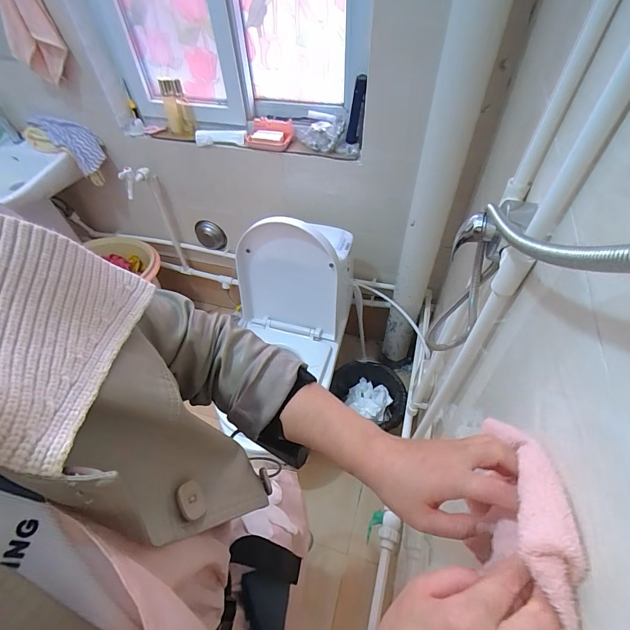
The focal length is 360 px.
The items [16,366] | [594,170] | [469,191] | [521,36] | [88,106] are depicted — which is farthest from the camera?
[88,106]

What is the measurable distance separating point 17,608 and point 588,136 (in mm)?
496

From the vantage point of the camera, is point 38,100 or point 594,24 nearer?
point 594,24

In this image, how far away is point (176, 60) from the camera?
1.137 metres

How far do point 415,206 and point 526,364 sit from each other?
61.2 centimetres

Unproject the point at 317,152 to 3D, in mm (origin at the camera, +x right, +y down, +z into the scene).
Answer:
(7, -516, 1133)

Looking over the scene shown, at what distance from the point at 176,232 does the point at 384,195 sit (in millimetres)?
880

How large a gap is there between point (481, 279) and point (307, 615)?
3.735 ft

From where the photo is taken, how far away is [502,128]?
884 millimetres

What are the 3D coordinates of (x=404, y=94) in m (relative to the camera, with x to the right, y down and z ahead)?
(0.247, -0.606, 0.978)

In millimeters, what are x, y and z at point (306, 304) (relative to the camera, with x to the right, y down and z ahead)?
(-29, -33, 1185)

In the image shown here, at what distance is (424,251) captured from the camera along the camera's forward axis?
112.0 cm

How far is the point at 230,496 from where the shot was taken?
292 mm

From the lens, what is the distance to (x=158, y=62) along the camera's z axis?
45.34 inches

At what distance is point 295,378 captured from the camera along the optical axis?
35.8 centimetres

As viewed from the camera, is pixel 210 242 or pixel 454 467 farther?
pixel 210 242

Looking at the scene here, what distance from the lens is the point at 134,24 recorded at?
1.082m

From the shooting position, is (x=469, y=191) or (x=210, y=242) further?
(x=210, y=242)

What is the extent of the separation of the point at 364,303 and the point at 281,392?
119.0cm

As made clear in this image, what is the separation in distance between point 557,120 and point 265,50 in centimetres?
100.4

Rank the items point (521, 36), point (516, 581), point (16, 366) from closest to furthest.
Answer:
point (16, 366), point (516, 581), point (521, 36)

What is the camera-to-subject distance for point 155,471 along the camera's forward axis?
24.5cm

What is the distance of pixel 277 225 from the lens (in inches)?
40.41
